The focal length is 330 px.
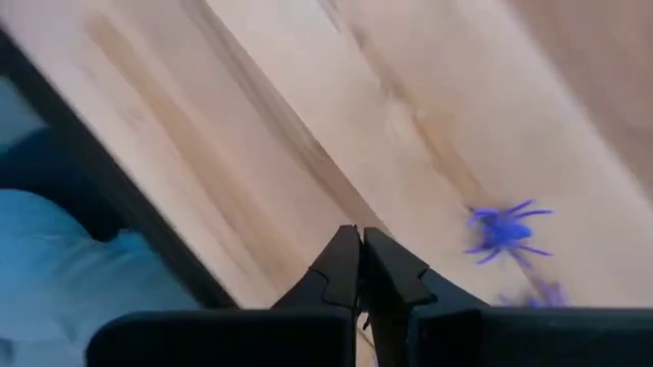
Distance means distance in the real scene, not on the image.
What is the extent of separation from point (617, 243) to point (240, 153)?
0.166 metres

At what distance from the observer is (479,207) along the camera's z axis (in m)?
0.140

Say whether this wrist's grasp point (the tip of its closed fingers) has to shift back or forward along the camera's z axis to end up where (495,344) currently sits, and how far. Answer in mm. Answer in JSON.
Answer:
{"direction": "back", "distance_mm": 74}

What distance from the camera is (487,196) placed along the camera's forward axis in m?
0.138

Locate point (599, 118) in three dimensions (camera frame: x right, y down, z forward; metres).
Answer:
(0.099, -0.024, 0.122)

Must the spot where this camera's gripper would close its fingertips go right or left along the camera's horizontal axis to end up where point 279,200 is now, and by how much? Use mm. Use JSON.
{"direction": "left", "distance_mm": 36}

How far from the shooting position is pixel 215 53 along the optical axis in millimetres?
149

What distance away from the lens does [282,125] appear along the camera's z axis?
0.151 metres

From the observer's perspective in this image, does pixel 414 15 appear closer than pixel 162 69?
Yes

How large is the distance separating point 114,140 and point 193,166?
48 mm

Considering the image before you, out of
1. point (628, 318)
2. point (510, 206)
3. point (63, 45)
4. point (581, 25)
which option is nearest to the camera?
point (628, 318)

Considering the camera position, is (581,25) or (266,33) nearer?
(581,25)

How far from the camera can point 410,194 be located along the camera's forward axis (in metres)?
0.146

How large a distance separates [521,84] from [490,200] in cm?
4.7

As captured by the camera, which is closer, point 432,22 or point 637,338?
point 637,338

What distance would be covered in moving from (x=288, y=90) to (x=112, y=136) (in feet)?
0.334

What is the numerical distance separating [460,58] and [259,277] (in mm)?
141

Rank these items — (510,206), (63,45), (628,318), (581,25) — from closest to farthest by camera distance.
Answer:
(628,318)
(581,25)
(510,206)
(63,45)

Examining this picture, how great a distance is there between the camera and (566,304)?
0.469 feet

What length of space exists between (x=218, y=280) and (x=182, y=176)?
0.198 ft

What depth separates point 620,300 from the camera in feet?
0.451

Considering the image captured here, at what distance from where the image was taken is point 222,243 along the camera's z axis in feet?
0.577

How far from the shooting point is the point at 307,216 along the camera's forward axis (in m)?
0.160

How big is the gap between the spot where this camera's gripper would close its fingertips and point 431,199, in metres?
0.049

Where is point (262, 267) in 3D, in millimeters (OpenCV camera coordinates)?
(-36, 44, 174)

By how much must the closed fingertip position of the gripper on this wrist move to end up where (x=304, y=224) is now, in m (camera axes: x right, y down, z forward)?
(-0.024, 0.001, 0.053)

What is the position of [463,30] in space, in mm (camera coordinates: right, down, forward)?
(50, -58, 124)
